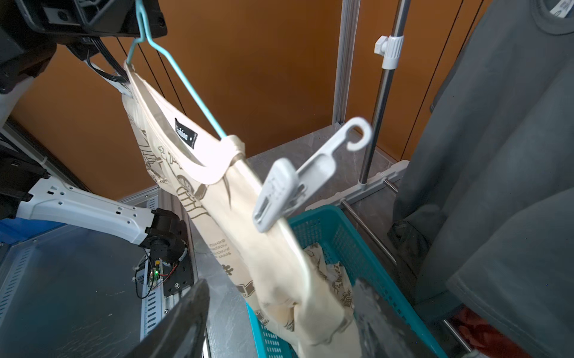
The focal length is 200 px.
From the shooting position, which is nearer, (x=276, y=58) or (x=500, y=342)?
(x=500, y=342)

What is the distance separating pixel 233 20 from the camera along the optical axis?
1.882ft

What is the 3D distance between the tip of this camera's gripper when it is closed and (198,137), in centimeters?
14.8

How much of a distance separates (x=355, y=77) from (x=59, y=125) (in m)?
0.966

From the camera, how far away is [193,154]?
0.634 ft

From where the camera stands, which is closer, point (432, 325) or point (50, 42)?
point (50, 42)

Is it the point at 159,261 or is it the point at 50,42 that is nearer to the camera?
the point at 50,42

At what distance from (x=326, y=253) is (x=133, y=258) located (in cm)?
54.3

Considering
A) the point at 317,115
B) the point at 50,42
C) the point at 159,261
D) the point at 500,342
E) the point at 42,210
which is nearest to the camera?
the point at 50,42

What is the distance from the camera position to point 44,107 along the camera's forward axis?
1.683ft

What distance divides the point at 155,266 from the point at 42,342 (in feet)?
0.843

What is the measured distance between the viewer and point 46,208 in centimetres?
34.8

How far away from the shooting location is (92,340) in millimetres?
450

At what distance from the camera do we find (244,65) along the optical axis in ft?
2.152

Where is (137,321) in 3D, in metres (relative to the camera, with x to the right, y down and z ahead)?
(-0.333, 0.318, 0.466)

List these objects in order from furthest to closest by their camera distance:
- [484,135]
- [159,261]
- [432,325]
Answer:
[159,261]
[432,325]
[484,135]

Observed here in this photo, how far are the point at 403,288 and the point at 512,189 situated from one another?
34.7 cm

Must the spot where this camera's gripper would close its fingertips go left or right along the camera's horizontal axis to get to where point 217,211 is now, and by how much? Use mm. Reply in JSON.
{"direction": "left", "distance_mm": 54}

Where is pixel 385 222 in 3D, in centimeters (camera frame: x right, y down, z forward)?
(29.9, 12.7, 57.4)

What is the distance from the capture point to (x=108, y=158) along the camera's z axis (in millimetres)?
646

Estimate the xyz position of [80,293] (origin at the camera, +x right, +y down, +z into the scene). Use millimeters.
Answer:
(-520, 288, 523)

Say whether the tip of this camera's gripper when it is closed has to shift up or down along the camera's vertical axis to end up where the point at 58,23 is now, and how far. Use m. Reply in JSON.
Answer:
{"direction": "up", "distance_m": 0.162}

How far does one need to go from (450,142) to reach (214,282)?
59.2 centimetres

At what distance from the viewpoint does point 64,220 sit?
1.228ft

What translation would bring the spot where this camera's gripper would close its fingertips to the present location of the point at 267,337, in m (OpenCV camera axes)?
(-0.026, 0.230, 0.276)

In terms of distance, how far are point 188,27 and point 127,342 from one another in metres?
0.727

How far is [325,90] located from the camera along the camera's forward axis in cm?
85.2
